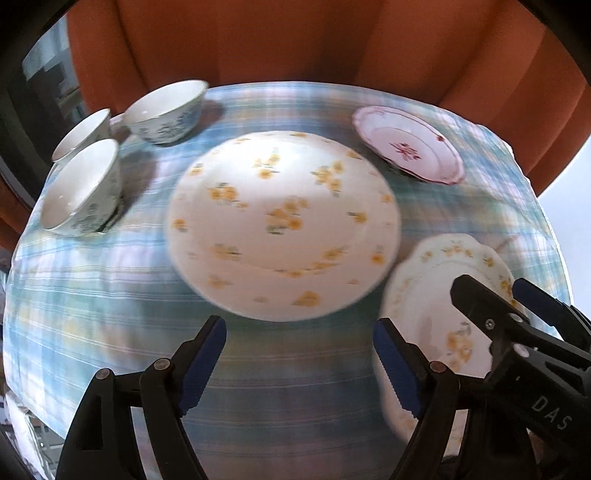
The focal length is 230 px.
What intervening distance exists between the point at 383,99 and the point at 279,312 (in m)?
0.45

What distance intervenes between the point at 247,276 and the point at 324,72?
1.393 ft

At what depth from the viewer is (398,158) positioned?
10.57 inches

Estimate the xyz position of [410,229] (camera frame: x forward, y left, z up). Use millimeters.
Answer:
(225, -123, 31)

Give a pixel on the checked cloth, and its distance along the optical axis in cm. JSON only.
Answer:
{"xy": [111, 281], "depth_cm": 17.4}

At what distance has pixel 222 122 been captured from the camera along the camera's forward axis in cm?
28.7

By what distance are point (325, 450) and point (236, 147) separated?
11.68 inches

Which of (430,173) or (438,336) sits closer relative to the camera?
(438,336)

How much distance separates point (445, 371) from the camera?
0.06 meters

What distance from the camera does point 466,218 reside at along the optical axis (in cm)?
24.3

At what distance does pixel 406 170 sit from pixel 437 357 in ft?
0.65

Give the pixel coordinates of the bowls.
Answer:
(83, 188)

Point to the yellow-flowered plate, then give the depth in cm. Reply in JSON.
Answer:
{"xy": [284, 225], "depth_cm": 20.7}

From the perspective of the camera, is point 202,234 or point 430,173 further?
point 430,173

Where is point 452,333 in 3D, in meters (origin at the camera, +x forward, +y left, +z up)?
(0.176, -0.152, -0.074)

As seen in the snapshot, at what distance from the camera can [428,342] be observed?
173 millimetres

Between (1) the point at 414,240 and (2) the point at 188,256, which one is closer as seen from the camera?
(2) the point at 188,256

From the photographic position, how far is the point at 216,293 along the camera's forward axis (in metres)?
0.15

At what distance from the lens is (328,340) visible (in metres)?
0.17

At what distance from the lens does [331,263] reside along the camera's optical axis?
175mm
